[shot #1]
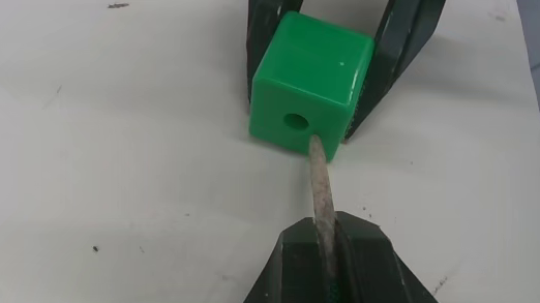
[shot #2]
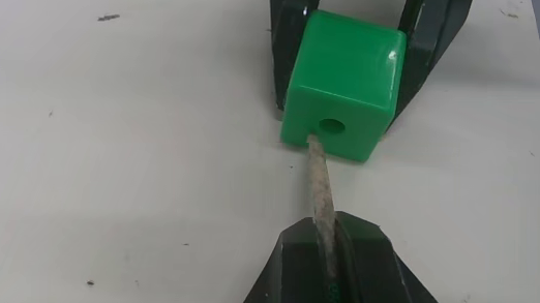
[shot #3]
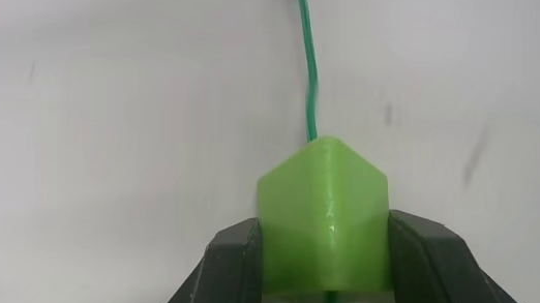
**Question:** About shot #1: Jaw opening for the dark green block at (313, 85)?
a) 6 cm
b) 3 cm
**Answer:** b

